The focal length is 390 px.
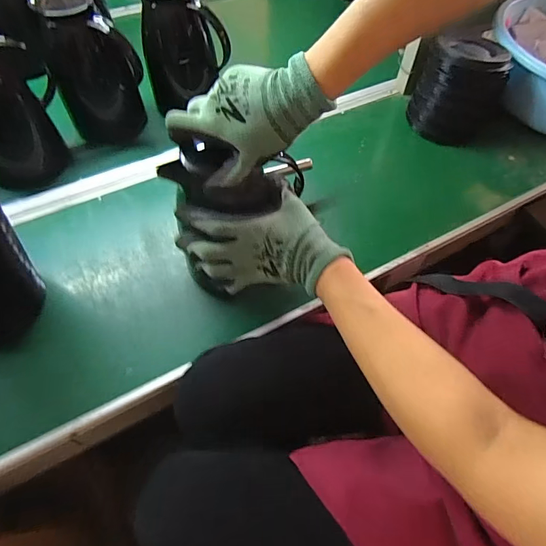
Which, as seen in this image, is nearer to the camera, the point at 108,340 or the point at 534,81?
the point at 108,340

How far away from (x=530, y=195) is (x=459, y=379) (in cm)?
52.3

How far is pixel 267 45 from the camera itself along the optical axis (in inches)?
43.49

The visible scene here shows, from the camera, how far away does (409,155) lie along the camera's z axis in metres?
0.704

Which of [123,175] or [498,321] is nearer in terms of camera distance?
[498,321]

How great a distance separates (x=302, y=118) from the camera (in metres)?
0.346

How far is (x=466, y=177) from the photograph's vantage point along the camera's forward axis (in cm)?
67.8

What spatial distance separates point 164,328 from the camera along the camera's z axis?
532mm

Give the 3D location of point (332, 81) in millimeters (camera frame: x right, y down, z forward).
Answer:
(52, -167, 328)

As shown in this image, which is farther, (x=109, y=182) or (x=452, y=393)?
(x=109, y=182)

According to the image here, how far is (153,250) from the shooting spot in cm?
59.7

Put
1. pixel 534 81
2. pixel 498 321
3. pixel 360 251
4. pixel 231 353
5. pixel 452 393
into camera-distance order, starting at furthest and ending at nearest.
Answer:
pixel 534 81
pixel 360 251
pixel 231 353
pixel 498 321
pixel 452 393

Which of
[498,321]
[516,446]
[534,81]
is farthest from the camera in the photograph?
[534,81]

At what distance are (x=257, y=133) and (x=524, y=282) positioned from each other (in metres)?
0.327

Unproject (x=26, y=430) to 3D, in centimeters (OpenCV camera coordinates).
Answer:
(-27.7, 17.6, 47.2)

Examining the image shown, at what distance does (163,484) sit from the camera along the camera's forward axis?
42.2 centimetres

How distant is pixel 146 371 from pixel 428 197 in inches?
20.19

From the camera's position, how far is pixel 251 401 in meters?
0.456

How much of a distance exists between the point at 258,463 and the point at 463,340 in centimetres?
25.4

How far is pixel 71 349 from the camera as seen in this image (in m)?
0.521

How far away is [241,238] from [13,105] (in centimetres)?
47.4

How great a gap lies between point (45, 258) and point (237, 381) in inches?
13.44

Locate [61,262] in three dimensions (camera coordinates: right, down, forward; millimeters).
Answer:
(-304, -17, 582)
